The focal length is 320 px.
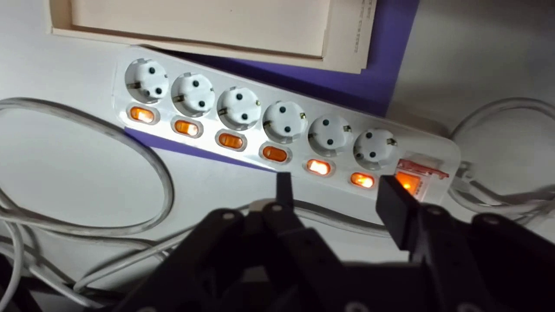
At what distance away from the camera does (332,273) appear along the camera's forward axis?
82mm

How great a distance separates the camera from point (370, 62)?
0.990ft

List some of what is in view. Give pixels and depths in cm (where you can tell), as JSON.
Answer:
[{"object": "cream tray", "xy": [345, 43], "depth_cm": 27.3}, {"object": "white cable", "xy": [168, 186]}, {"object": "square switch", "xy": [409, 180], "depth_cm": 28.9}, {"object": "white power strip", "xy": [298, 149], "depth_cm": 28.7}]

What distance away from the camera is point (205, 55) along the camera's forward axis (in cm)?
30.7

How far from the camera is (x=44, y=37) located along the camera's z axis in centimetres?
31.2

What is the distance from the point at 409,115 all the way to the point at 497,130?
0.087 m

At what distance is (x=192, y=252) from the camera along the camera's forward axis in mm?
97

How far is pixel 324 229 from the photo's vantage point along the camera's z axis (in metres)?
0.349

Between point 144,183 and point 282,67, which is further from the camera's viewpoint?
point 144,183

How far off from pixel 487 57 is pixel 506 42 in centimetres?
2.0

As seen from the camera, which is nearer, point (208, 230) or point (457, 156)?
point (208, 230)

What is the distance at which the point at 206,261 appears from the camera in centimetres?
9.4

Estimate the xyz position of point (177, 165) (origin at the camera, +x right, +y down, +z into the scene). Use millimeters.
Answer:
(-109, 8, 339)

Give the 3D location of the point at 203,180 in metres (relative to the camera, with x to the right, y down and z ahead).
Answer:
(-0.081, 0.024, 0.342)

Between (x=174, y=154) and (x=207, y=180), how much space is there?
0.043m

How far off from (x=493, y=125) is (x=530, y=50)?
72mm

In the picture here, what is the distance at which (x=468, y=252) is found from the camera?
9.3 cm

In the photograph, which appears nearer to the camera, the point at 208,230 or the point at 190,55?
the point at 208,230
